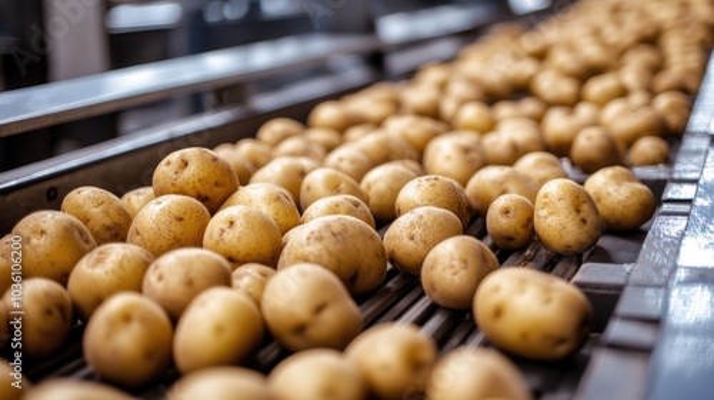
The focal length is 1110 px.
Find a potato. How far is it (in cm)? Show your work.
Position in the image: (531, 313)
Opposite edges: (474, 296), (589, 332)
Size in the image = √((589 - 474)² + (332 - 296)²) = 121 px
Actual size ≈ 8.5 cm
Distance from the camera = focal length × actual size / size in the image = 1110 × 8.5 / 121 = 78.0 cm
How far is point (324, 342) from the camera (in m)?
0.794
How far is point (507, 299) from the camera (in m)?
0.790
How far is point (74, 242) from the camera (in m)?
0.923
